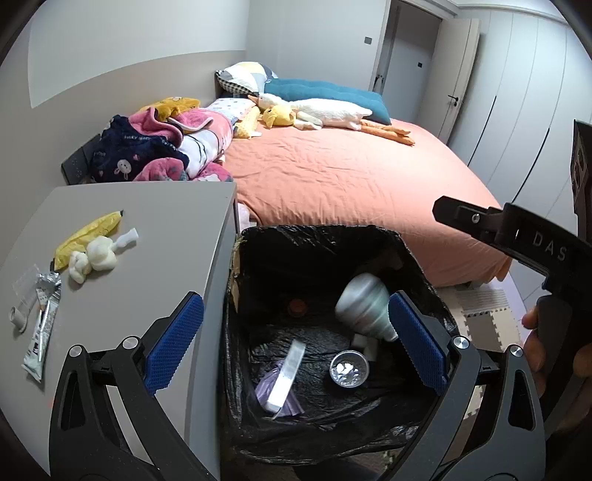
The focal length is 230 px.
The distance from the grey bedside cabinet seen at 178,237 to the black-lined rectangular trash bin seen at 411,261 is 38.3 cm.
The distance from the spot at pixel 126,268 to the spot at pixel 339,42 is 299.6 cm.
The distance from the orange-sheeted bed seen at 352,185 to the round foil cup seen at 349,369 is 71.5 cm.
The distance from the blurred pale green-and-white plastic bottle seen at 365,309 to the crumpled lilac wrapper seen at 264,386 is 24.9 cm.
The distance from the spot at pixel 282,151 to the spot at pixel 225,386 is 101.9 cm.
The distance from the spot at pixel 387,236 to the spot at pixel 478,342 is 115.0 cm.
